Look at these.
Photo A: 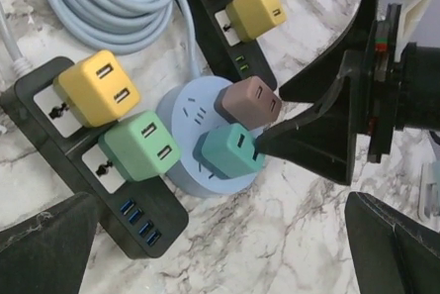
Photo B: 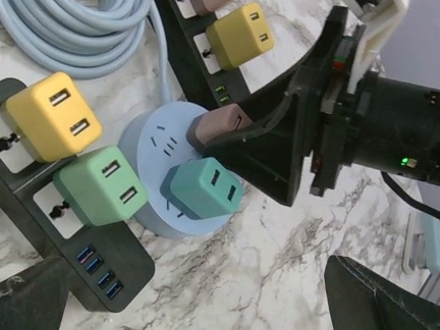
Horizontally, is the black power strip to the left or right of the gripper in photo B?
left
